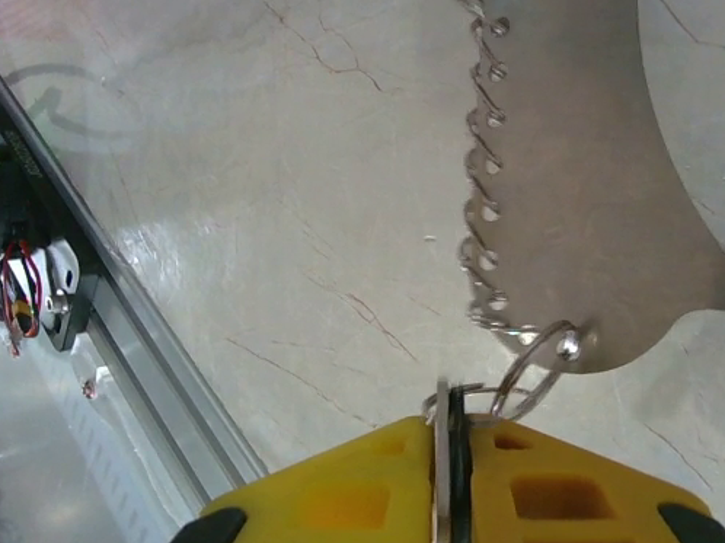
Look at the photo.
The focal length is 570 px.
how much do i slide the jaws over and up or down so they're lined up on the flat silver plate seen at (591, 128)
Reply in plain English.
The offset is 33 mm right and 36 mm up.
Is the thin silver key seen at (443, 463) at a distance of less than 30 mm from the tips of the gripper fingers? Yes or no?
Yes.
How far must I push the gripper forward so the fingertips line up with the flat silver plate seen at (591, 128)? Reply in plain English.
Still 60 mm.
